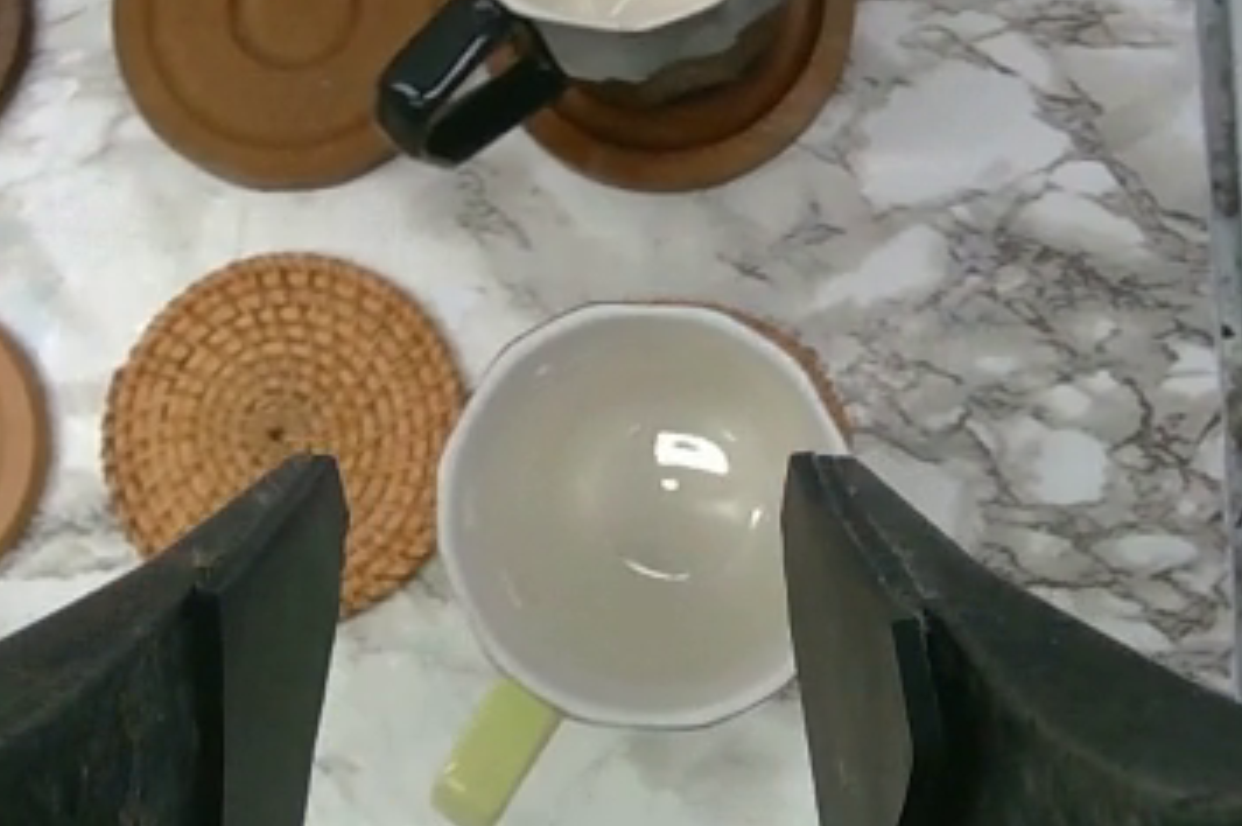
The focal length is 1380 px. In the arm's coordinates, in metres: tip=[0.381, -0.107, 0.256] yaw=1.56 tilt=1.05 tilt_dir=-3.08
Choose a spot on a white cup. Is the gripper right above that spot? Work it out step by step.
White cup: at (694, 407)
Spot straight below the gripper: (685, 509)
Error right in the image ≈ 0.008 m
Error up in the image ≈ 0.019 m
Image right, in the arm's axes = (cos(yaw), sin(yaw)) = (cos(1.56), sin(1.56)) = (0.011, 1.000)
Image up, in the arm's axes = (-sin(yaw), cos(yaw)) = (-1.000, 0.011)
Move = error right × image right + error up × image up = 0.008 × (0.011, 1.000) + 0.019 × (-1.000, 0.011) = (-0.019, 0.008) m
Target = tip + move = (0.381, -0.107) + (-0.019, 0.008) = (0.362, -0.099) m
Length of the move = √((-0.019)² + 0.008²) = 0.021 m
Lined up (within 0.02 m)? 0.021 ≥ 0.02, so no
